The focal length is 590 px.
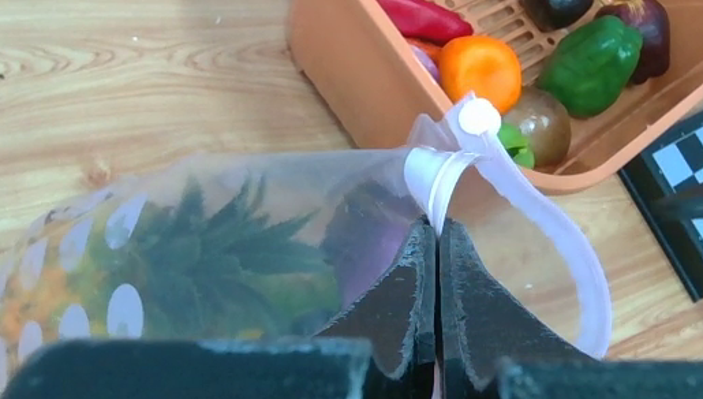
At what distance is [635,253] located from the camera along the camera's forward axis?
0.525m

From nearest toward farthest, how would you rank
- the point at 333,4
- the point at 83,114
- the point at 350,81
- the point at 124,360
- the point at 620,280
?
1. the point at 124,360
2. the point at 333,4
3. the point at 350,81
4. the point at 83,114
5. the point at 620,280

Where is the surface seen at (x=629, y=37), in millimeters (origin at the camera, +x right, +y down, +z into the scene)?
(236, -137, 464)

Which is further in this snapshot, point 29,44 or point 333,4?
point 29,44

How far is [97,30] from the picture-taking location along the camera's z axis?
459 mm

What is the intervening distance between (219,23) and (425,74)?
0.235m

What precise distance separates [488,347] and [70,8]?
471 millimetres

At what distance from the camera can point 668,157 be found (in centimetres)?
52.5

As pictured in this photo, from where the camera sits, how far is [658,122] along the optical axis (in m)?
0.357

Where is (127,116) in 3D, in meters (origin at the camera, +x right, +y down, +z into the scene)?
(-0.156, -0.059, 0.444)

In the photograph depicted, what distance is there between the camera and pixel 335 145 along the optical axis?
18.82 inches

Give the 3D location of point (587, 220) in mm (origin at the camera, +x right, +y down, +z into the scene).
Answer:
(218, 20, 521)

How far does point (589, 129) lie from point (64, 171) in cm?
42.0

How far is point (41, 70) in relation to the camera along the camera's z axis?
1.442 feet

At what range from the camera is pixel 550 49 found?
0.541 meters

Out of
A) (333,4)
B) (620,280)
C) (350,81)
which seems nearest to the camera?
(333,4)

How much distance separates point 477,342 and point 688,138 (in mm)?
568

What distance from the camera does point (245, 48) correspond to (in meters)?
0.485

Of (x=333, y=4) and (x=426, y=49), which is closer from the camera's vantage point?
(x=333, y=4)

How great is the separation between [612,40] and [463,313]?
1.471 ft

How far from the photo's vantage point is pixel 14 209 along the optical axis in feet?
1.339

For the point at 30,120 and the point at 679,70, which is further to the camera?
the point at 679,70

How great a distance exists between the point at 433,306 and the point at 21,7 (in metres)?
0.455
